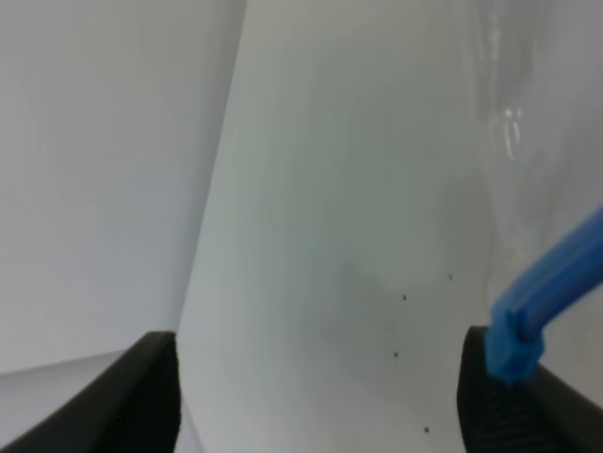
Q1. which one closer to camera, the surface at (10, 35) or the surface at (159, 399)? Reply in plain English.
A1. Going with the surface at (159, 399).

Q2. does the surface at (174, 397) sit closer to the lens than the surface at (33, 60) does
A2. Yes

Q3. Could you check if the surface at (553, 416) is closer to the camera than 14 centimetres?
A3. Yes

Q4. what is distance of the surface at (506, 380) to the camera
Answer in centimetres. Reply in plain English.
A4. Close to 9.7 centimetres.

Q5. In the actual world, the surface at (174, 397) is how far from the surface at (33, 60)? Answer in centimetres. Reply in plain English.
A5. About 29.0 centimetres, straight-line.

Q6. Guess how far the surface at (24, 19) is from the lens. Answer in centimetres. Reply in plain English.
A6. Maybe 31.6 centimetres.

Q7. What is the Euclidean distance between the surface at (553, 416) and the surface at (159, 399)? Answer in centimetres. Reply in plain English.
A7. About 6.6 centimetres apart.

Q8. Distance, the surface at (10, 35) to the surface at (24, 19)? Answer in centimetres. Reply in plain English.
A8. Close to 1.2 centimetres.

